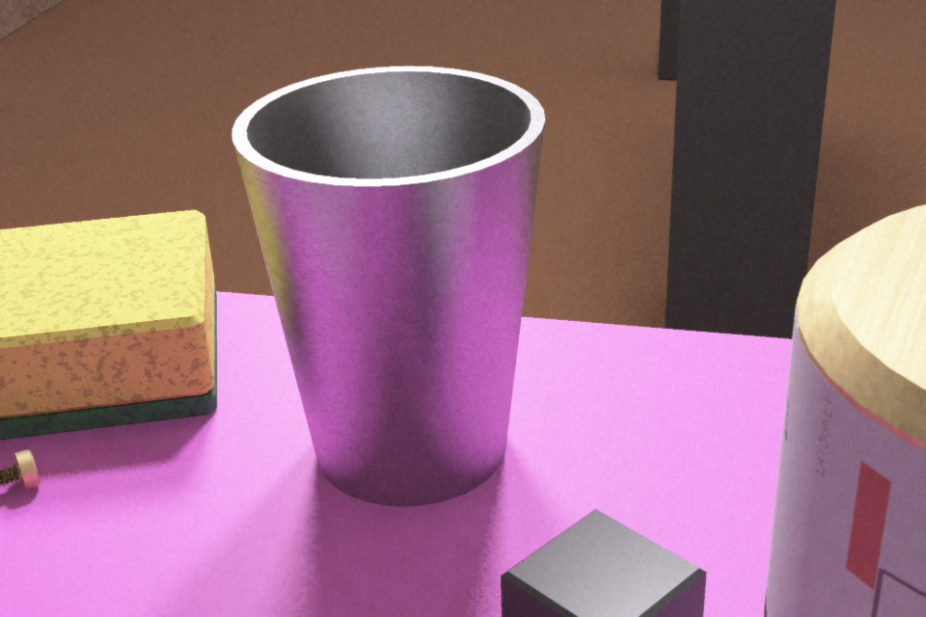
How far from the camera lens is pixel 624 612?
0.790 ft

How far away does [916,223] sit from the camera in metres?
0.192

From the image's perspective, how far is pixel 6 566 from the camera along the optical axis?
0.986ft

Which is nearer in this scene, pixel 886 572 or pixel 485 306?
pixel 886 572

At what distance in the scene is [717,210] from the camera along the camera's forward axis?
137.9 centimetres

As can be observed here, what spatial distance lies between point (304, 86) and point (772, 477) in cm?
14.7

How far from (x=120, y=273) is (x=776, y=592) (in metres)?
0.222

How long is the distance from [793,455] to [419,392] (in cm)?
12.5

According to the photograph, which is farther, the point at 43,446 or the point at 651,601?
the point at 43,446

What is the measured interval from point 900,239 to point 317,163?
0.543 ft

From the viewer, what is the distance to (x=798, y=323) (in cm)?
17.7

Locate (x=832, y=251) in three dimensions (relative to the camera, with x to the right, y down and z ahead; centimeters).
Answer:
(5.4, -0.8, 19.0)

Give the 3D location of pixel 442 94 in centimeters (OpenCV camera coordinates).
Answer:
(-0.5, -5.2, 31.8)

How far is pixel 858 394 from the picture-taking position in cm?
16.1

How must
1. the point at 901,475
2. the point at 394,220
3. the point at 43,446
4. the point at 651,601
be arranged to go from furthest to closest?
the point at 43,446, the point at 394,220, the point at 651,601, the point at 901,475

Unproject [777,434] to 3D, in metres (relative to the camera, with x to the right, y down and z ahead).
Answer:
(0.080, 0.032, 0.334)

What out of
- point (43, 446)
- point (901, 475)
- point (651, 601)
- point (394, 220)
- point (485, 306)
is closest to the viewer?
point (901, 475)

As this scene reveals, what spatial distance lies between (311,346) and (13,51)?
8.285 ft

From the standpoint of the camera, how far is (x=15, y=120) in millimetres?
2282

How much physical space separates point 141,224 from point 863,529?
267mm

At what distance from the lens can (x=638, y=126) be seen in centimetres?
215.9

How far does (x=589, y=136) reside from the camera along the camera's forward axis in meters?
2.131

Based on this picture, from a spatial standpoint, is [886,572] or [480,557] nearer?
[886,572]
